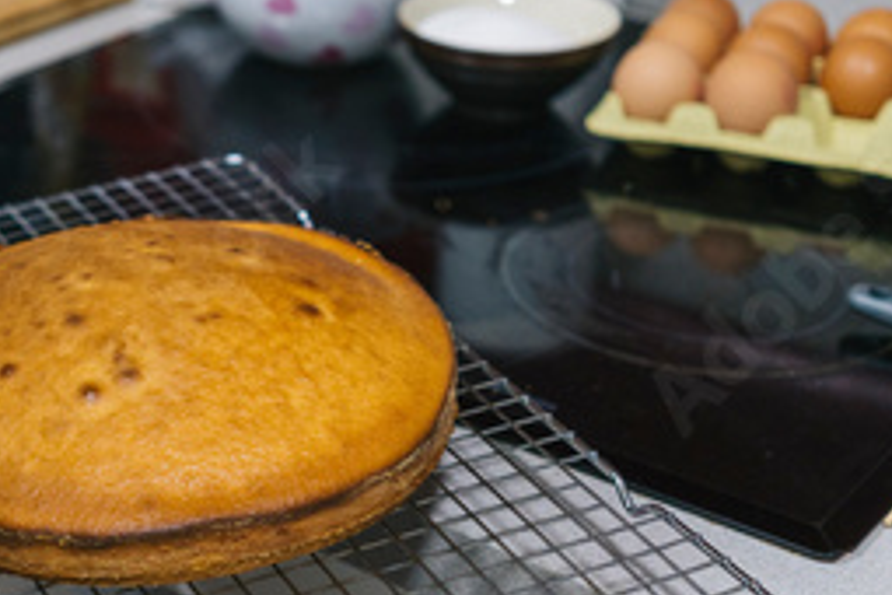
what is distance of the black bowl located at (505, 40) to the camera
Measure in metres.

1.42

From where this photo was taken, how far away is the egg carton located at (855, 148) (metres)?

1.31

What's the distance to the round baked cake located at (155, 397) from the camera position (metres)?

1.03

